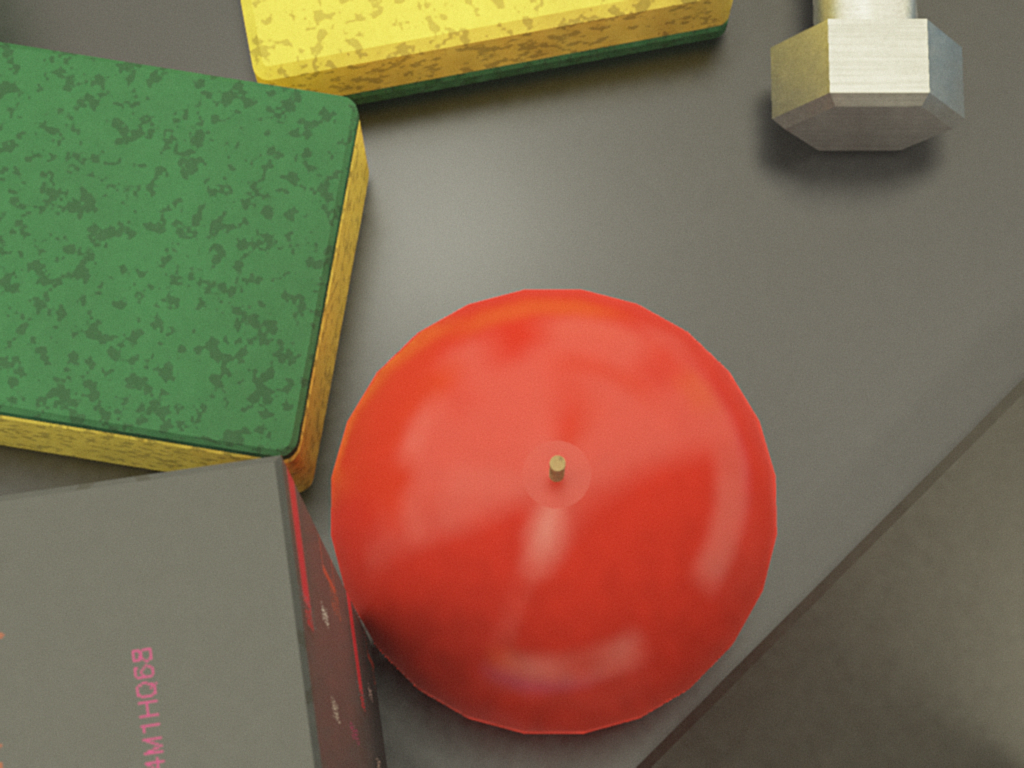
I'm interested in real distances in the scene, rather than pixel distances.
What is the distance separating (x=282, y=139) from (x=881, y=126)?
0.369 feet

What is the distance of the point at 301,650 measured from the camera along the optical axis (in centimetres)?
29.4

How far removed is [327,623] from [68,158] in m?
0.147

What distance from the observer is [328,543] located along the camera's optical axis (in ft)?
1.608

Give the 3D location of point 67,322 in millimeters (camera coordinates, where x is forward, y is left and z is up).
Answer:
(457, 77, 11)

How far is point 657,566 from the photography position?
423 millimetres

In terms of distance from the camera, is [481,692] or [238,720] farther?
[481,692]

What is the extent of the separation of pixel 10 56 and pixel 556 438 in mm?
126

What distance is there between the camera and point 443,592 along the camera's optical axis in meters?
0.424

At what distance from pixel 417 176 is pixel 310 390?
0.061m

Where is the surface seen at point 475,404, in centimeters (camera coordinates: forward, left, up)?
(42.6, 0.6, -0.3)

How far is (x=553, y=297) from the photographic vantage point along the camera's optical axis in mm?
444

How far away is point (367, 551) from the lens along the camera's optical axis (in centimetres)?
43.4

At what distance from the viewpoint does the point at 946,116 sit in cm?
48.6

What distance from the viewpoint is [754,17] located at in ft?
1.678

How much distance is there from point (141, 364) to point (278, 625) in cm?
16.8

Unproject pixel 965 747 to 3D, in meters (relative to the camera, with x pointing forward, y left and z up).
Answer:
(0.472, -0.082, -0.065)

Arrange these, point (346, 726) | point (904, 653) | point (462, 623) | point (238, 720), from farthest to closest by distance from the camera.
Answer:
point (904, 653) > point (462, 623) > point (346, 726) > point (238, 720)

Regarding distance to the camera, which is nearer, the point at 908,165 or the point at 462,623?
the point at 462,623

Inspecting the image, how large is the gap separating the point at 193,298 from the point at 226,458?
0.096 feet

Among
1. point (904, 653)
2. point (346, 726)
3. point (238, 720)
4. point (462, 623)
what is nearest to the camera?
point (238, 720)

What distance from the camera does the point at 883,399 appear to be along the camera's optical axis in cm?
49.6
